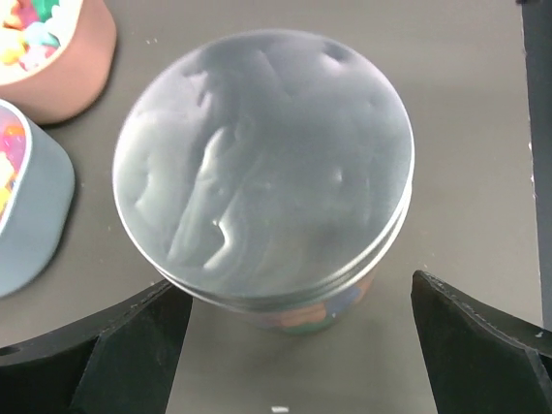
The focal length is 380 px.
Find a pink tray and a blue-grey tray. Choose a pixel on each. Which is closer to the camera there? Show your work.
Pink tray: at (70, 78), depth ≈ 21.6 cm
Blue-grey tray: at (41, 233), depth ≈ 19.5 cm
Compare the depths: 19.5 < 21.6
Closer to the camera: blue-grey tray
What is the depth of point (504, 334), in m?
0.09
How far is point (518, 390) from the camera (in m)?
0.08
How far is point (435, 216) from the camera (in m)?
0.20
